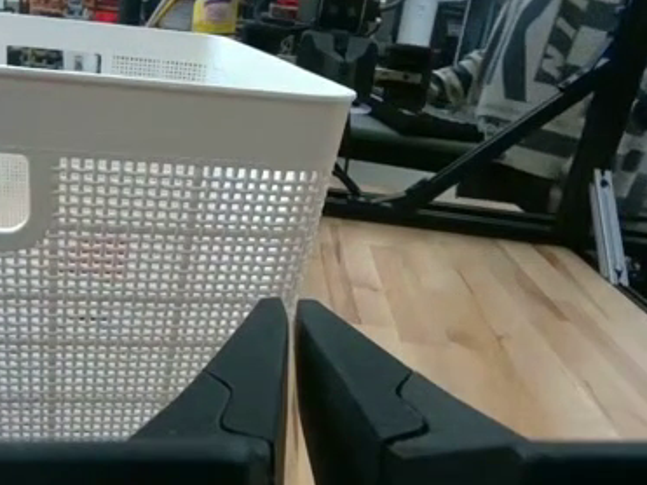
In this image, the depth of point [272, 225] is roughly 6.3 in.
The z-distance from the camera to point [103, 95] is 5.0 in.
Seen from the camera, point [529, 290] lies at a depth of 24.8 in.
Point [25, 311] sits 5.8 in from the camera.
